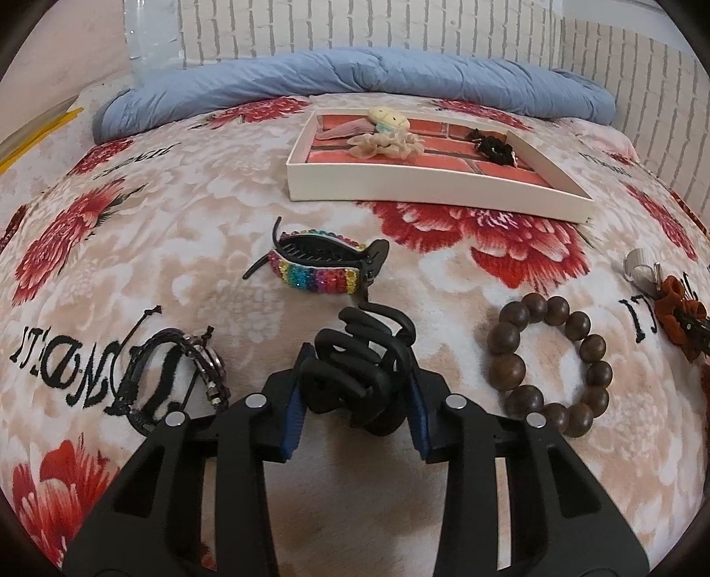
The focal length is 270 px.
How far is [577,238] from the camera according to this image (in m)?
0.22

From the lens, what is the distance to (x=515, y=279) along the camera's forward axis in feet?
0.56

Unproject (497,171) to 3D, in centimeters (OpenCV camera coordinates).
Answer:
(18.2, -14.2, 29.7)

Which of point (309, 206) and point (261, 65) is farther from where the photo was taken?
point (261, 65)

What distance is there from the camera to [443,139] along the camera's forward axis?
36.5 cm

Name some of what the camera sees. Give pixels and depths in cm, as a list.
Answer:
- rolled blue quilt (355, 75): 60.6 cm
- bed (186, 177): 27.9 cm
- beige scrunchie (383, 144): 26.7 cm
- black scrunchie (495, 144): 32.9 cm
- white tray (437, 195): 22.0 cm
- small doll-faced clip (388, 118): 31.8 cm

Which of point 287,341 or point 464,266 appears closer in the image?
point 287,341

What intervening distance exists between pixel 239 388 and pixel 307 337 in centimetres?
4.5

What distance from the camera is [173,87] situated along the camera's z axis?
53.7 cm

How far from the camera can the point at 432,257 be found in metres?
0.19

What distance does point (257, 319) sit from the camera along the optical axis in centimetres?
14.8

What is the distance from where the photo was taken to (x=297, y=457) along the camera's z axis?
0.10m

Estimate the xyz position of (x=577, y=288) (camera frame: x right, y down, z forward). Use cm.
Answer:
(18.0, 0.5, 16.8)

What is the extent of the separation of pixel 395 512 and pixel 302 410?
2.37 inches

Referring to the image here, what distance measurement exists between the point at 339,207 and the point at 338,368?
164 millimetres

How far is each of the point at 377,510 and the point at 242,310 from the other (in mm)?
127

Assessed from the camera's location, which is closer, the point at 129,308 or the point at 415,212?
the point at 129,308

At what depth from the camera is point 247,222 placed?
206 mm
